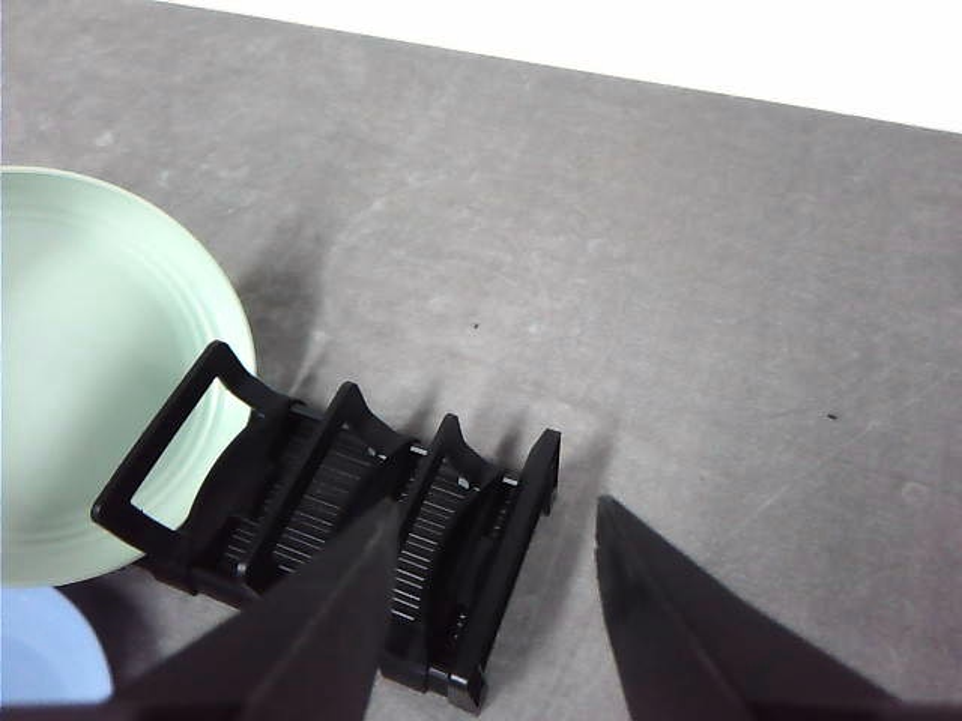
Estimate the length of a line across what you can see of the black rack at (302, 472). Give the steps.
Real size: about 18.9 cm
Opposite edges: (139, 438), (517, 572)
Apparent size = sqrt((517 - 139)^2 + (572 - 438)^2) = 401 px
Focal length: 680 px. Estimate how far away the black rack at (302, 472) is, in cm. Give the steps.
Depth = focal length * real size / apparent size = 680 * 18.9 / 401 = 32.0 cm
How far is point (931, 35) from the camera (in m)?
0.484
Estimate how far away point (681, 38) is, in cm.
55.0
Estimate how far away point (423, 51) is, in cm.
62.0
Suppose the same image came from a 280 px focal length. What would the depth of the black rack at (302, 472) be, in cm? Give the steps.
Depth = focal length * real size / apparent size = 280 * 18.9 / 401 = 13.2 cm
